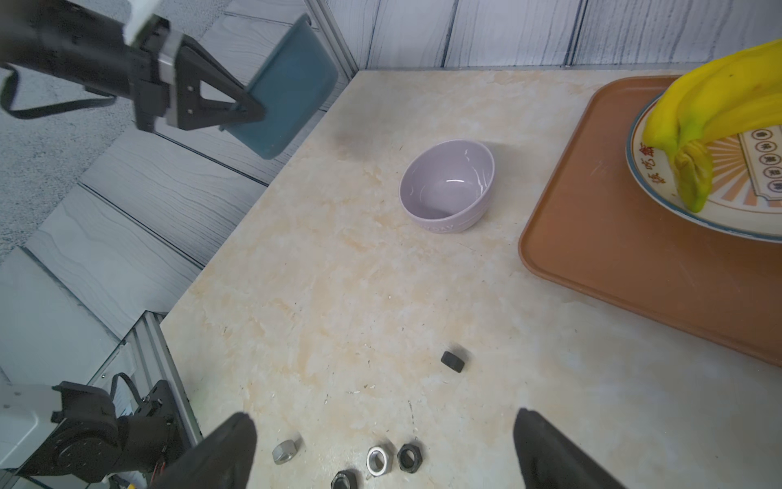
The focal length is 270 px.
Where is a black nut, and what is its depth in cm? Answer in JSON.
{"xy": [408, 457], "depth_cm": 26.9}
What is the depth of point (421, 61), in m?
0.556
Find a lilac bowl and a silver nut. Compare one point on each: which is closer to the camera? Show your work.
Lilac bowl: pixel (446, 184), depth ≈ 36.6 cm
Silver nut: pixel (283, 452), depth ≈ 31.1 cm
Depths: 31.1 < 36.6
Answer: silver nut
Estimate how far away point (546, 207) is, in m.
0.312
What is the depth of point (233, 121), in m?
0.295
